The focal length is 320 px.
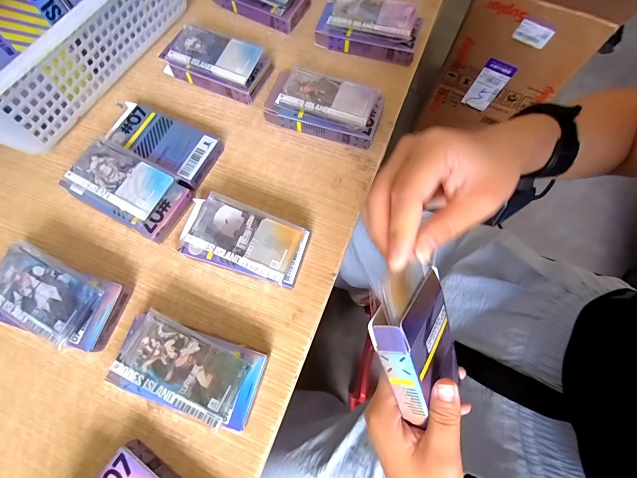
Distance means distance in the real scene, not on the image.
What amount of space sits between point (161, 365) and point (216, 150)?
221mm

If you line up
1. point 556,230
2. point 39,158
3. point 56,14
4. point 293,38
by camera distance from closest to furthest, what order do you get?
point 56,14 → point 39,158 → point 293,38 → point 556,230

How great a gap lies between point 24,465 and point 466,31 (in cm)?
110.7

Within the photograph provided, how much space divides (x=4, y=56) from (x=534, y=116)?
48.1cm

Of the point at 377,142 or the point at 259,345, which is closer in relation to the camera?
the point at 259,345

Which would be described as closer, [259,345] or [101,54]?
[259,345]

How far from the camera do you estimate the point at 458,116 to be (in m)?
1.042

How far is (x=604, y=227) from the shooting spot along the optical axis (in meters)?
1.032

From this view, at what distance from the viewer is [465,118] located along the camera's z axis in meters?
1.046

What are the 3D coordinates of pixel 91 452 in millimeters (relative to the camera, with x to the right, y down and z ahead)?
(-192, 180, 268)

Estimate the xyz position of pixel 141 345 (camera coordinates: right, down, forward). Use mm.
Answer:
(-147, 88, 264)

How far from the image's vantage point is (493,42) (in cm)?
78.9

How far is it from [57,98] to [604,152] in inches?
20.93

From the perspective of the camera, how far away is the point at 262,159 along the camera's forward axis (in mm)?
361

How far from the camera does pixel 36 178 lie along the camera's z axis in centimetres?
35.4

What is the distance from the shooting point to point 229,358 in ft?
0.873

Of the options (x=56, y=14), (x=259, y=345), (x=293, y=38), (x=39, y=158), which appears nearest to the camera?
(x=259, y=345)

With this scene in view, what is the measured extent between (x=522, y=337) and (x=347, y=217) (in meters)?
0.244

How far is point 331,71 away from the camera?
41.2cm

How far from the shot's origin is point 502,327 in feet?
1.260

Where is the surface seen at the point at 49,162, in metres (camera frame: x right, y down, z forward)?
(-0.306, -0.086, 0.361)

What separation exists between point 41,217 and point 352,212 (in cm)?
33.1

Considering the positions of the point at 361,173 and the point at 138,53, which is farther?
the point at 138,53
